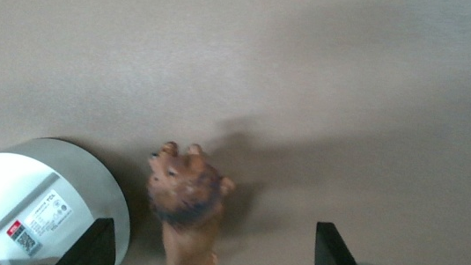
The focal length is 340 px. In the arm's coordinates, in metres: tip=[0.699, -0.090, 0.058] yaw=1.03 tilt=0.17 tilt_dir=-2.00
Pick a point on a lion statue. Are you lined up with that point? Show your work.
Lion statue: at (187, 224)
Spot straight below the gripper: (221, 230)
Offset right in the image ≈ -0.011 m
Offset up in the image ≈ 0.011 m
Image right, in the arm's axes = (cos(yaw), sin(yaw)) = (cos(1.03), sin(1.03)) = (0.515, 0.857)
Image up, in the arm's axes = (-sin(yaw), cos(yaw)) = (-0.857, 0.515)
Move = offset right · image right + offset up · image up = -0.011 · (0.515, 0.857) + 0.011 · (-0.857, 0.515) = (-0.015, -0.004) m
Goal = tip + move = (0.699, -0.090) + (-0.015, -0.004) = (0.684, -0.094) m
Length of the move = √((-0.015)² + (-0.004)²) = 0.016 m
Lined up (within 0.02 m)? 0.016 < 0.02, so yes
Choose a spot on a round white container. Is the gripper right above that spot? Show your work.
Round white container: at (32, 206)
Spot straight below the gripper: (221, 230)
Offset right in the image ≈ -0.130 m
Offset up in the image ≈ -0.002 m
Image right, in the arm's axes = (cos(yaw), sin(yaw)) = (cos(1.03), sin(1.03)) = (0.515, 0.857)
Image up, in the arm's axes = (-sin(yaw), cos(yaw)) = (-0.857, 0.515)
Move = offset right · image right + offset up · image up = -0.130 · (0.515, 0.857) + (-0.002) · (-0.857, 0.515) = (-0.065, -0.112) m
Goal = tip + move = (0.699, -0.090) + (-0.065, -0.112) = (0.634, -0.202) m
Length of the move = √((-0.065)² + (-0.112)²) = 0.129 m
Lined up (within 0.02 m)? 0.129 ≥ 0.02, so no
